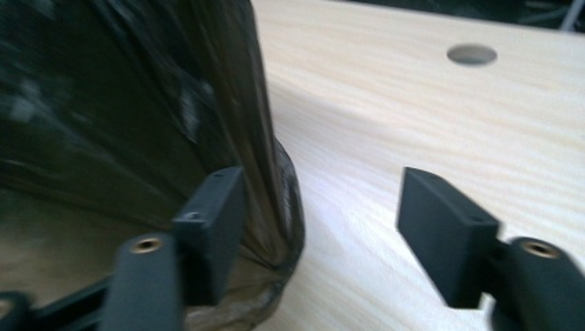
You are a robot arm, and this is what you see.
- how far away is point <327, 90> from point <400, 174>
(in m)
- Around 0.138 metres, point to point.
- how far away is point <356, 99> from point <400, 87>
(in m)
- Around 0.048 metres, point to point.
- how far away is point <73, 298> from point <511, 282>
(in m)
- Around 0.086 metres, point to point.
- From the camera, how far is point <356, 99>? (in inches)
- It's 12.1 inches away.
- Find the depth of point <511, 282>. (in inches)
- I'd say 2.4 inches.
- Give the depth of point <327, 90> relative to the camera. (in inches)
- About 12.9 inches from the camera.
